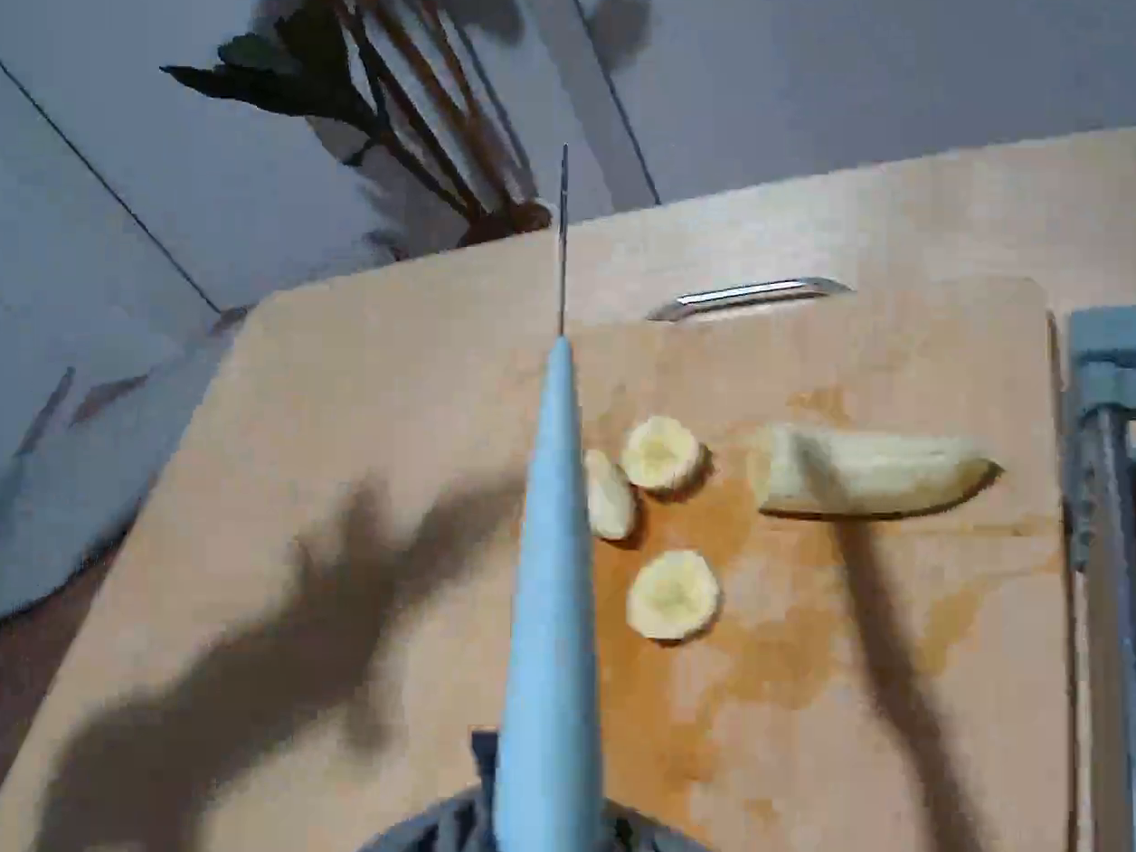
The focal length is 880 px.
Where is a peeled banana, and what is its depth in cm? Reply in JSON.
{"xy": [822, 472], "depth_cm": 29.9}
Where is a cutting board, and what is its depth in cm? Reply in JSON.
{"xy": [284, 666], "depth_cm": 41.4}
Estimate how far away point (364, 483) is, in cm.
46.3
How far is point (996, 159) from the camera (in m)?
0.398
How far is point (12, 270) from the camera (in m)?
2.132
